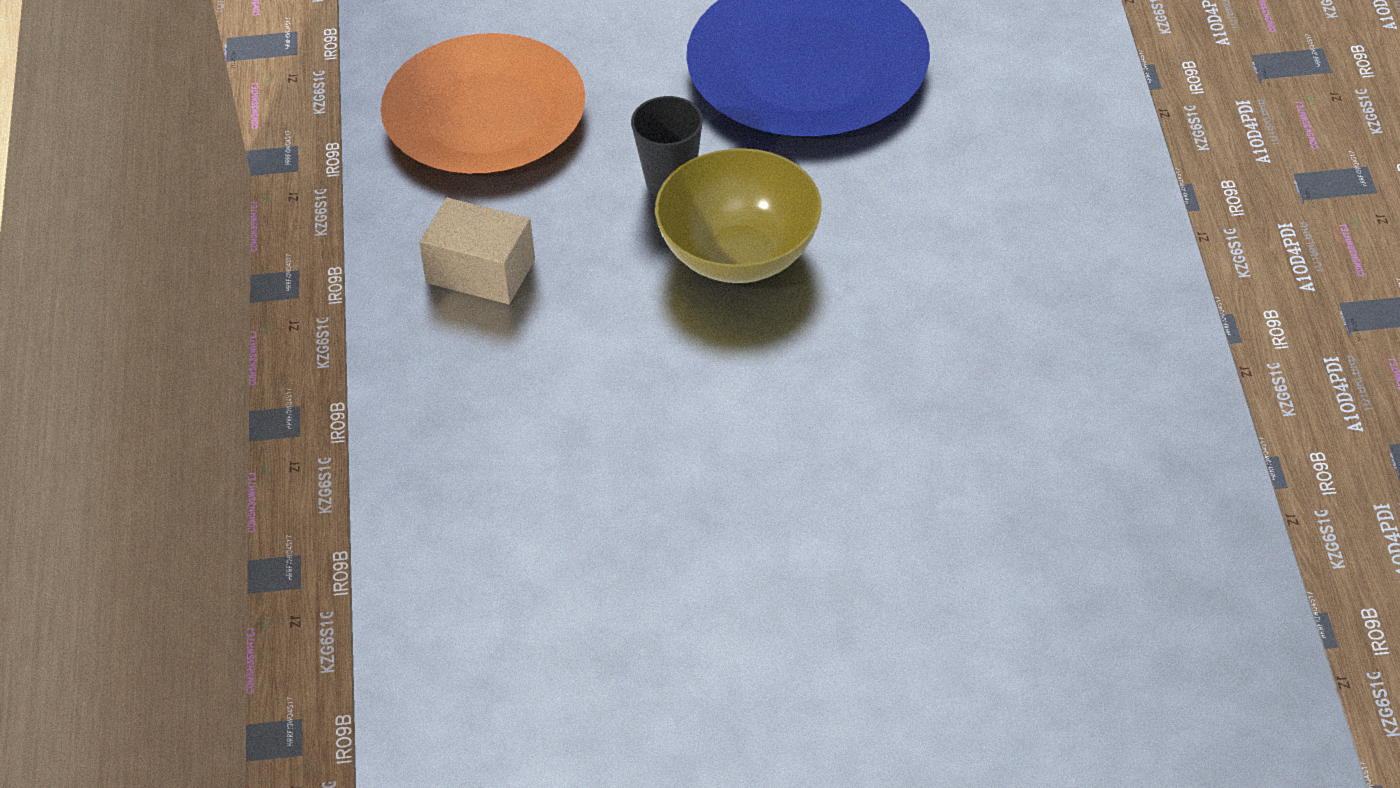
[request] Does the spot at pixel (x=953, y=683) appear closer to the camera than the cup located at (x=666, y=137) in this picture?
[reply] yes
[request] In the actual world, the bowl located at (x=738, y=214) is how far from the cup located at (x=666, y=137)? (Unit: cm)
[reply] about 11 centimeters
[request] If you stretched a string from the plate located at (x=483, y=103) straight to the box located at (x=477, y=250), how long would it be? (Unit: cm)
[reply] about 28 centimeters
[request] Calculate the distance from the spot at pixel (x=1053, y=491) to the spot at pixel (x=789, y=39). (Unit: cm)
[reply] about 67 centimeters
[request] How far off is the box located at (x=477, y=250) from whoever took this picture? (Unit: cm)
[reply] about 265 centimeters
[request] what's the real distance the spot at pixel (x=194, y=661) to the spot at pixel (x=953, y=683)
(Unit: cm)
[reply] about 92 centimeters
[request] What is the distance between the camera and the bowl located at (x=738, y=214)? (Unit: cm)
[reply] about 275 centimeters
